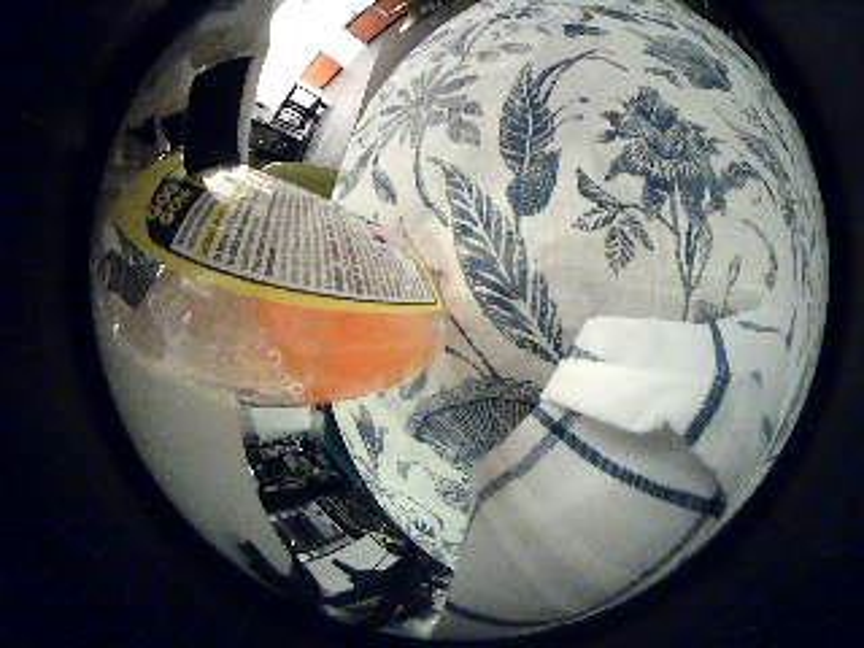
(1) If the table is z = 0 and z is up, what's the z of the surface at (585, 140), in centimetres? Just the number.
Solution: 0.0
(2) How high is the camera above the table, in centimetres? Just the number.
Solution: 9.0
